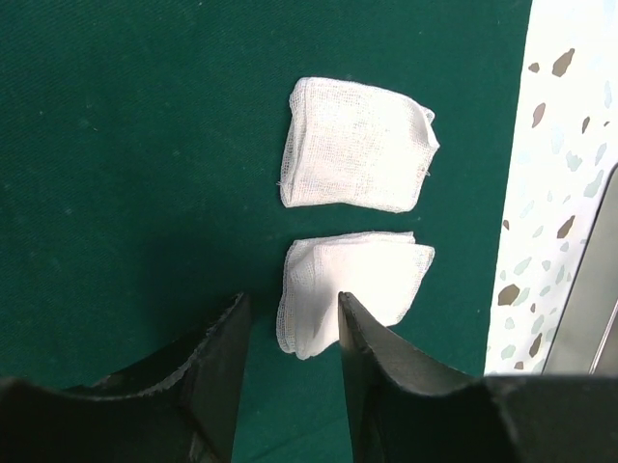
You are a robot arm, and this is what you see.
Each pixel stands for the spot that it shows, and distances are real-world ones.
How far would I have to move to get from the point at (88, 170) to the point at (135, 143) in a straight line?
Roughly 0.016 meters in a straight line.
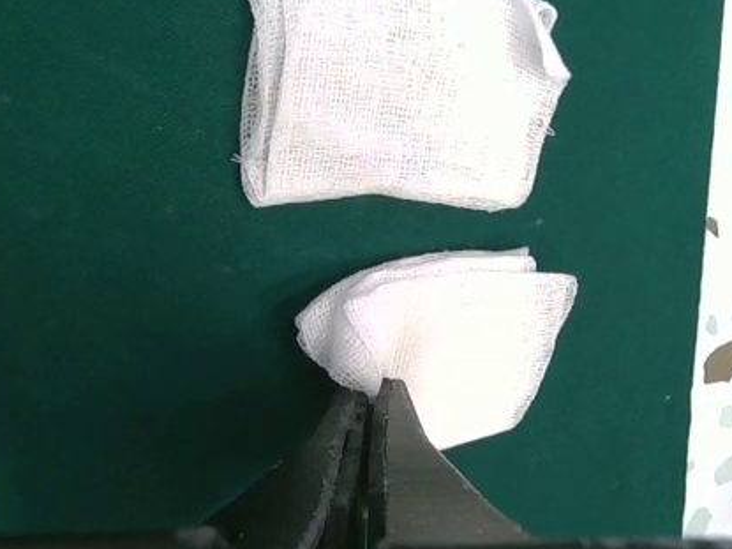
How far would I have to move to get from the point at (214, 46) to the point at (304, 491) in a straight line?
Roughly 0.077 meters in a straight line.
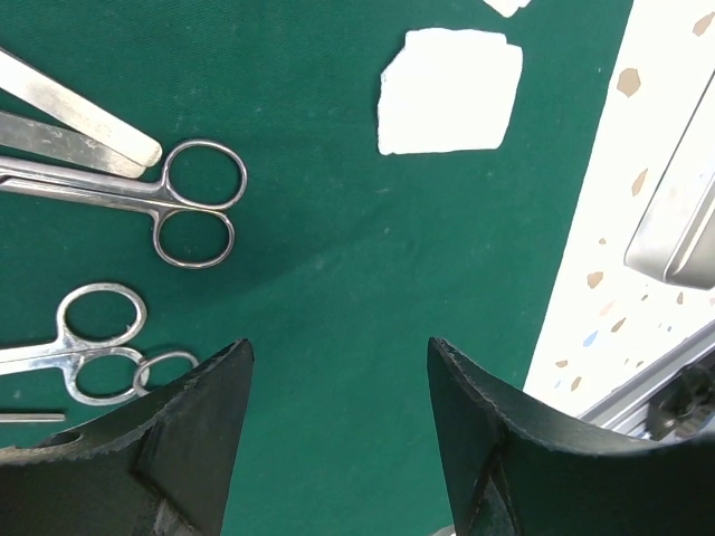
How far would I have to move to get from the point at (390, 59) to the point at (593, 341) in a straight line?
Roughly 0.273 meters in a straight line.
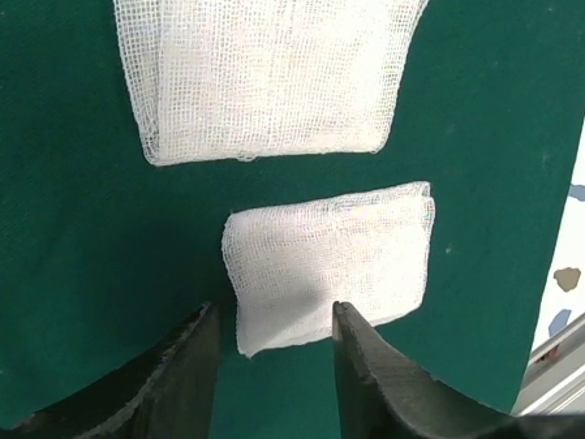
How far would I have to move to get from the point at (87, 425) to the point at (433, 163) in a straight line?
Roughly 0.120 meters in a straight line.
